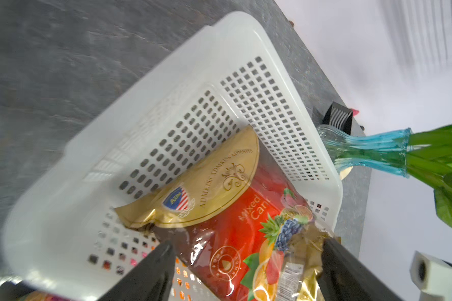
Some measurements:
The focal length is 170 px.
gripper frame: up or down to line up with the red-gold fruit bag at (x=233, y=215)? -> down
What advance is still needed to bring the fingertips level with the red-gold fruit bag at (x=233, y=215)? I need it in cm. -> 7.8 cm
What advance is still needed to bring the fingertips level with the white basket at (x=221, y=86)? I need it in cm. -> 20.5 cm
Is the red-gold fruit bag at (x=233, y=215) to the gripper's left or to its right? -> left
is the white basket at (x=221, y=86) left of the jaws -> yes
